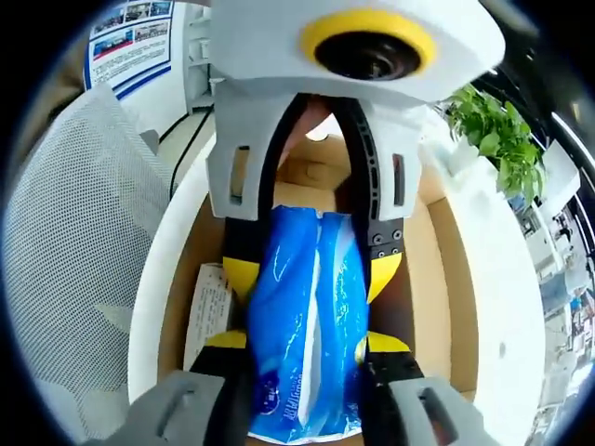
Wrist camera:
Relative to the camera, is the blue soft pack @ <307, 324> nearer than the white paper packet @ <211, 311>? Yes
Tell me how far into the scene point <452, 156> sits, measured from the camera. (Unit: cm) 42.8 cm
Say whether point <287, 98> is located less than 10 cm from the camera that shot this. Yes
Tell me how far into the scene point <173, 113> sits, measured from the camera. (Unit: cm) 136.9 cm
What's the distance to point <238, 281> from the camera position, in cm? 10.2 cm
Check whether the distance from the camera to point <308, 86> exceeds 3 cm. Yes
